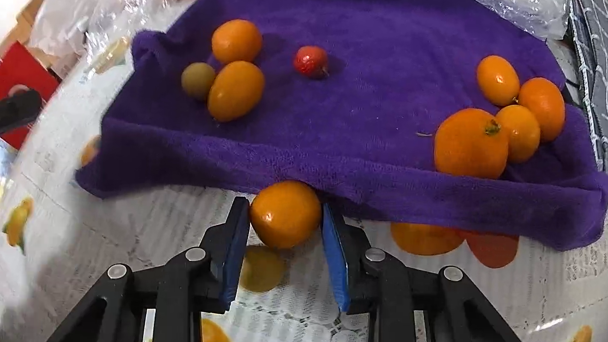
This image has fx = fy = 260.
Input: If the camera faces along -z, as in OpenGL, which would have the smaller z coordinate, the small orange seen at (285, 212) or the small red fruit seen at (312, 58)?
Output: The small red fruit
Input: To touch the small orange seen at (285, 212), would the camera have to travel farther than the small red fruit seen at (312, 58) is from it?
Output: No
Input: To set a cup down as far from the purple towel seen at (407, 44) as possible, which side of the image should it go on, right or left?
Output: Left
